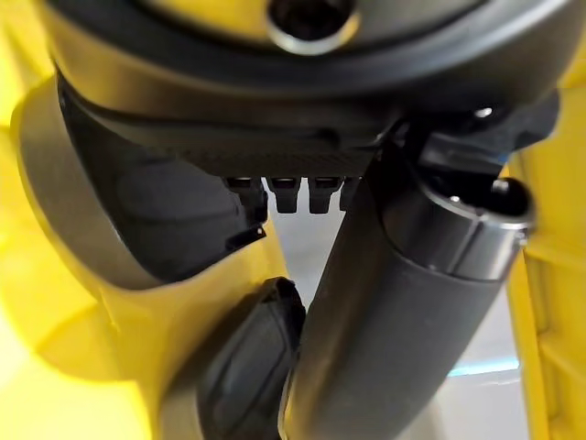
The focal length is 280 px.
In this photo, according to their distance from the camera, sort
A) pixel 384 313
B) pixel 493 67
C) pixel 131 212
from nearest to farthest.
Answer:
pixel 493 67 < pixel 384 313 < pixel 131 212

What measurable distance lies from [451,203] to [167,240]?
0.512 ft

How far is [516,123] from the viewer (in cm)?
5.1

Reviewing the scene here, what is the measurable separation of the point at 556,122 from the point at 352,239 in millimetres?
46

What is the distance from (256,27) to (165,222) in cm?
14.3

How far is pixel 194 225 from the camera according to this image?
0.176 meters

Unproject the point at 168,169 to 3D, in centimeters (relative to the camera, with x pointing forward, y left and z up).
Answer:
(15.3, 7.5, 3.5)

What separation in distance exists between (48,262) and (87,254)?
0.053ft

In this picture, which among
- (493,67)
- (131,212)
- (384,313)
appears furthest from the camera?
(131,212)

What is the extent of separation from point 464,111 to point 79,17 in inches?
2.55

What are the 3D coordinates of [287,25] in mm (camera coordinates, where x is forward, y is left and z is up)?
(41, 3, 31)

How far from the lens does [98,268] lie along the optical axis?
0.480 feet

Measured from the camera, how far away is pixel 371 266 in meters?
0.062

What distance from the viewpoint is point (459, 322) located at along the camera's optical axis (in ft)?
0.197

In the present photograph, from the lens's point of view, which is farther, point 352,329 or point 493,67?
point 352,329

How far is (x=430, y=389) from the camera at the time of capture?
0.232 feet

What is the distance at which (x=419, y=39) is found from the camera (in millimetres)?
42

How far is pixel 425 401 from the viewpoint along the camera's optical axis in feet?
0.243

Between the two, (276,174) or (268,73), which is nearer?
(268,73)

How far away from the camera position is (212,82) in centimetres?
4.6

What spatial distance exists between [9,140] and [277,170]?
135 mm

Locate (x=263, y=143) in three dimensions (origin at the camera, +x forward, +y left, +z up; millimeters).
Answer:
(61, 9, 20)

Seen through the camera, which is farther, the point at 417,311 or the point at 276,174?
the point at 276,174
